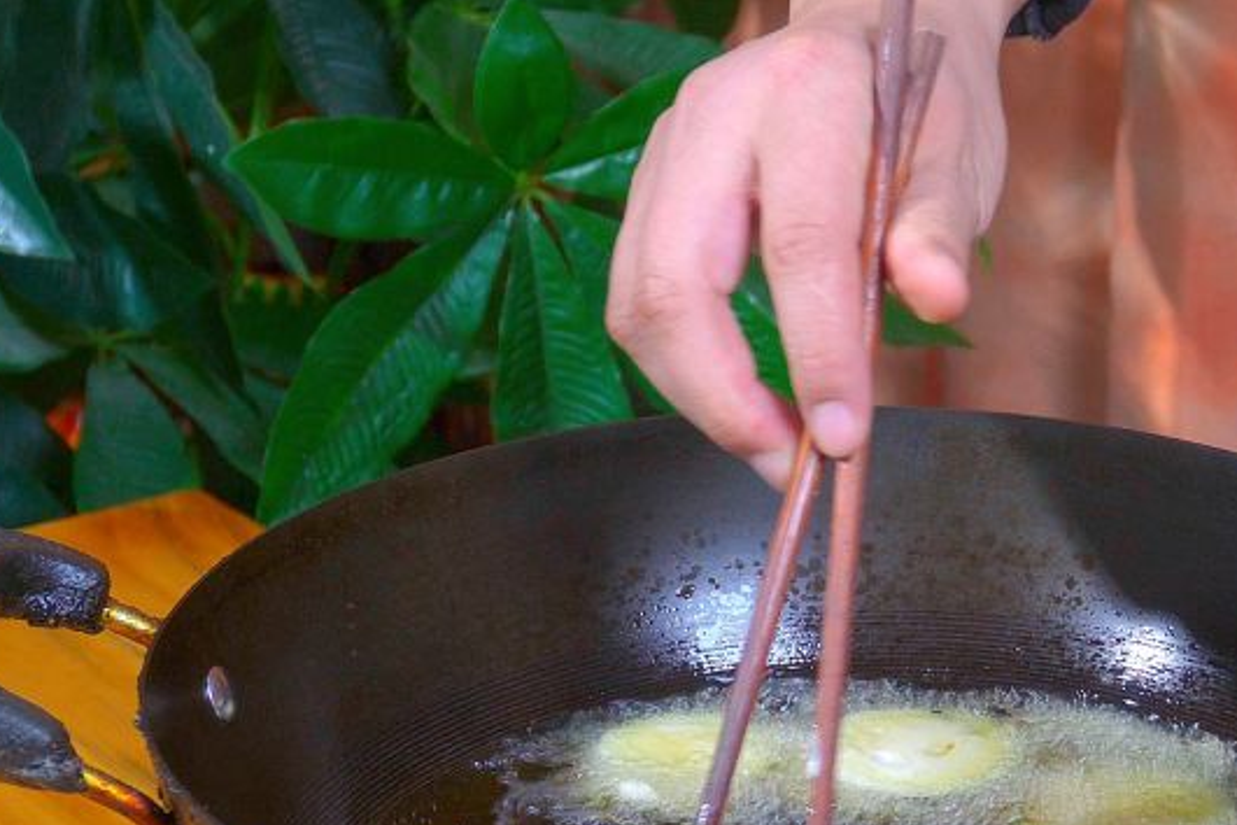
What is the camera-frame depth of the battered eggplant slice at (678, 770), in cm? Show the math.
Opposite edges: (581, 763), (809, 763)
Real size parallel to the image plane ~ 9.7 cm
Apparent size = 809 - 581 = 228 px
Focal length ~ 2300 px
Distance = focal length * real size / apparent size = 2300 * 9.7 / 228 = 97.9 cm
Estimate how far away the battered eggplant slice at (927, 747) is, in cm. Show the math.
Opposite edges: (838, 752), (1017, 752)
Real size parallel to the image plane ~ 7.6 cm
Apparent size = 1017 - 838 = 179 px
Distance = focal length * real size / apparent size = 2300 * 7.6 / 179 = 97.7 cm
